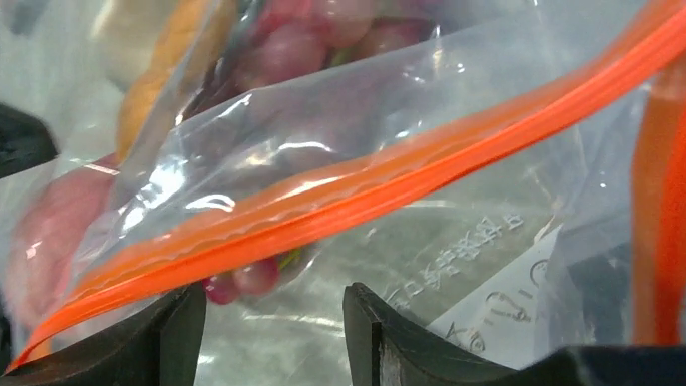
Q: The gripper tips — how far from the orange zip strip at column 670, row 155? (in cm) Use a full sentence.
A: Measured from the fingertips, the orange zip strip at column 670, row 155 is 11.7 cm away.
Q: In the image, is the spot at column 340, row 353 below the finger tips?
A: Yes.
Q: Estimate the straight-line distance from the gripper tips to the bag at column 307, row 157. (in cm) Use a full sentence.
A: The Euclidean distance from the gripper fingertips to the bag at column 307, row 157 is 4.7 cm.
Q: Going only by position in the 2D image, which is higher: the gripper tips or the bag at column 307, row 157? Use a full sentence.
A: In the 2D image, the bag at column 307, row 157 appears higher than the gripper tips.
